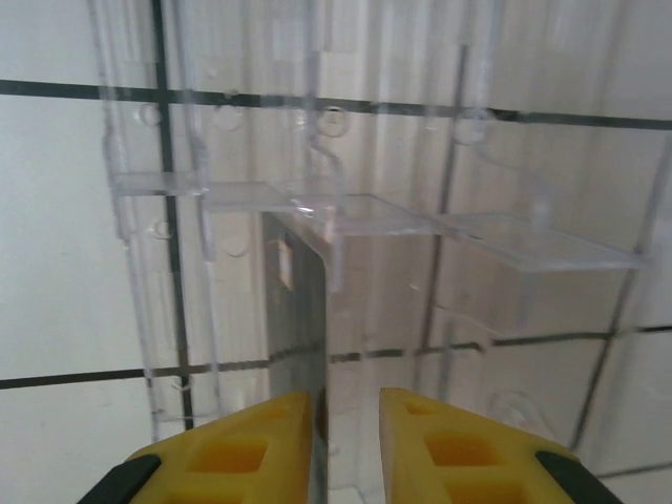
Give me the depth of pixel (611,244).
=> Its depth is about 18.6 cm.
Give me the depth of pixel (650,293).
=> Its depth is about 20.2 cm.
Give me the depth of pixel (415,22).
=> Its depth is about 13.6 cm.
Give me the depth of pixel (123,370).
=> Its depth is about 15.5 cm.
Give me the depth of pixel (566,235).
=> Its depth is about 17.8 cm.
